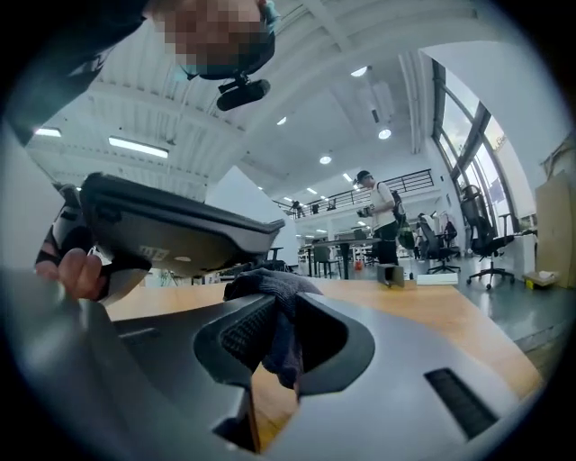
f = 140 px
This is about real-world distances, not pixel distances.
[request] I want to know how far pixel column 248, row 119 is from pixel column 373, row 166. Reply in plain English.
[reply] Measured point to point, pixel column 248, row 119 and pixel column 373, row 166 are 551.2 cm apart.
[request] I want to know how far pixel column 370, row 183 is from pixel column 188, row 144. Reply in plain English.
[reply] Measured point to point, pixel column 370, row 183 and pixel column 188, row 144 are 307.2 cm apart.
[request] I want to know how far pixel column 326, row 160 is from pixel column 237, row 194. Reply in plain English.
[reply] Measured point to point, pixel column 326, row 160 and pixel column 237, row 194 are 419.4 cm apart.
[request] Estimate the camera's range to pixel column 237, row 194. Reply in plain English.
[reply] Pixel column 237, row 194 sits 374.5 cm from the camera.
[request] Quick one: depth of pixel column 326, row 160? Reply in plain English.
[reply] Along the camera's viewing axis, pixel column 326, row 160 is 558.7 cm out.
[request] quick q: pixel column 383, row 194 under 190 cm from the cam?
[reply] yes
